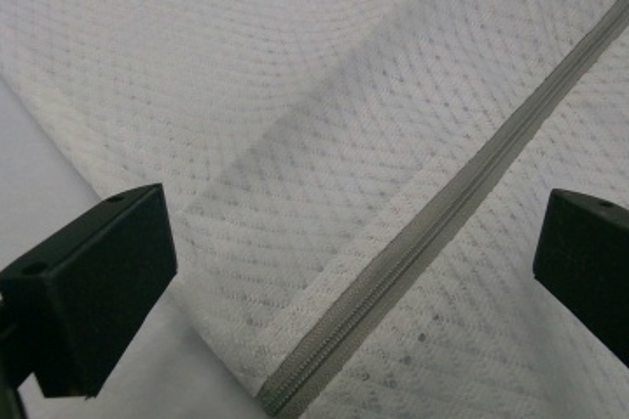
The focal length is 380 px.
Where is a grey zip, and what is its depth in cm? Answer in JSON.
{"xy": [329, 344], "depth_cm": 11.3}
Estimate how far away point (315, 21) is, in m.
0.168
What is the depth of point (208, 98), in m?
0.152
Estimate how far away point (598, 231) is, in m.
0.075
